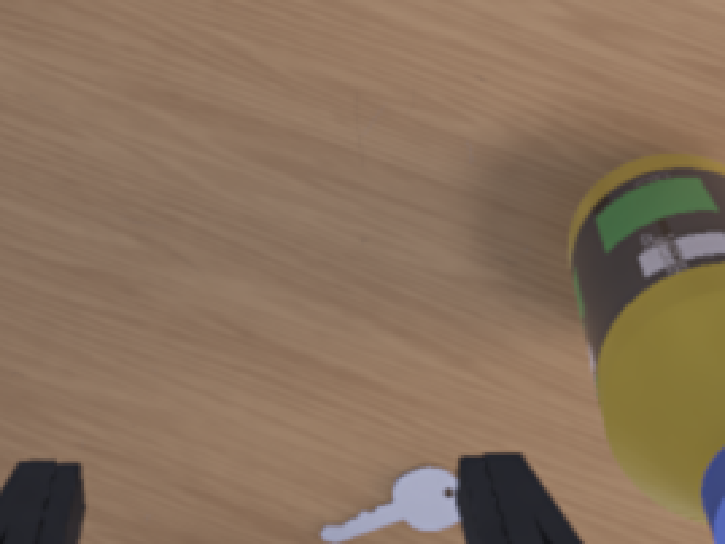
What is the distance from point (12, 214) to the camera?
0.387m

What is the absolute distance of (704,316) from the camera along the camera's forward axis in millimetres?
261

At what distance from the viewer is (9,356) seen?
1.344ft

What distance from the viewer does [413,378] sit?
15.61 inches

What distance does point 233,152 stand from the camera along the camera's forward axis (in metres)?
0.371

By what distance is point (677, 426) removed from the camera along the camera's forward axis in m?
0.255

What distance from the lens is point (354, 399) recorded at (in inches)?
15.83
